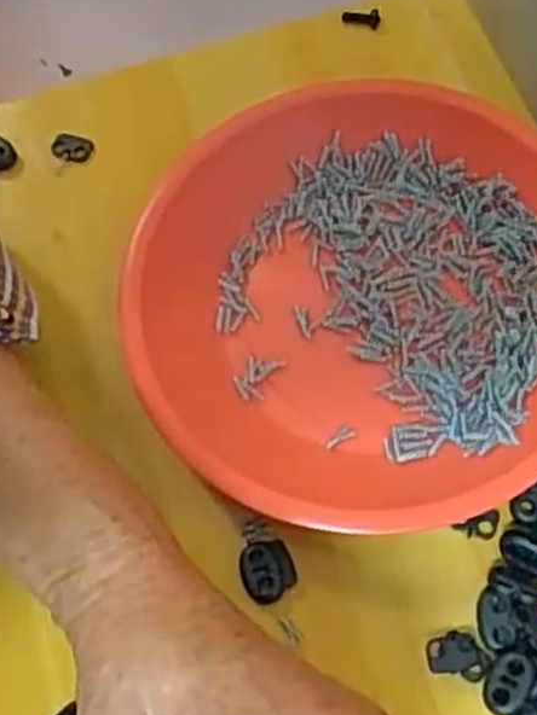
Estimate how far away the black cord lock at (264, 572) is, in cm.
32.0
